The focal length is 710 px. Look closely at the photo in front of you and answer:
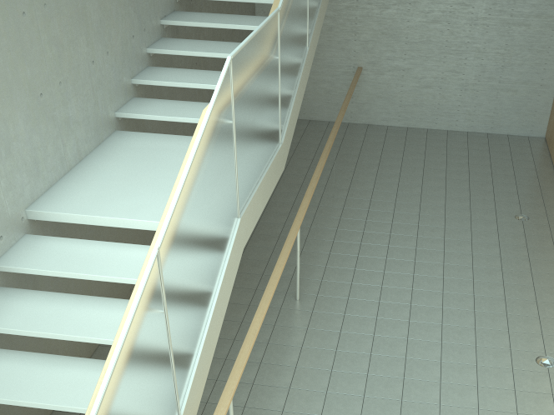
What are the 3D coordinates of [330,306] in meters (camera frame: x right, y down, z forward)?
(0.54, 0.97, 7.20)

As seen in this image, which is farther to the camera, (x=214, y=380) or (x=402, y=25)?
(x=402, y=25)

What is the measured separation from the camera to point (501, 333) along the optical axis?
671cm

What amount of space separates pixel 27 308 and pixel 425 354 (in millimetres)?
3485

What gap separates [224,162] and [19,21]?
1.79 metres

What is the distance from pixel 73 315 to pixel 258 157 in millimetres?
1844

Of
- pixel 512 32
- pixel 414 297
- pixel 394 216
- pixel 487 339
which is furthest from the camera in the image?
pixel 512 32

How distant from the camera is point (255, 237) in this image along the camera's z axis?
8653 millimetres

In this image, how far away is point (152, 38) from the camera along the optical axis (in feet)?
25.8

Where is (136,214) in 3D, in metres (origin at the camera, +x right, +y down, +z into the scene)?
(-0.99, 0.07, 5.31)

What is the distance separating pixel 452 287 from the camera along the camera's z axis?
7.56 m

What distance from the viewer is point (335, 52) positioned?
12218mm

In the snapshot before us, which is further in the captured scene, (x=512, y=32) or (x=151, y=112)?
(x=512, y=32)

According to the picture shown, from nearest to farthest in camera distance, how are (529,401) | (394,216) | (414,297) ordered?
(529,401), (414,297), (394,216)

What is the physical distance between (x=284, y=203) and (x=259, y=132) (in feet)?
13.0

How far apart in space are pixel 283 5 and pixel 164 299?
3.34m

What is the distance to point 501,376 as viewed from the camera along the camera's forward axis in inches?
239

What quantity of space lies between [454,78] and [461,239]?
4.12 metres

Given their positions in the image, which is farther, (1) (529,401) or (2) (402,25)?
(2) (402,25)

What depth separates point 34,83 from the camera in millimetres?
5561

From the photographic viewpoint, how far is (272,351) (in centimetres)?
647

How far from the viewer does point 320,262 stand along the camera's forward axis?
8.07 m

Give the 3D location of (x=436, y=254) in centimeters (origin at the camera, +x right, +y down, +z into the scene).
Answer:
(183, 52, 825)
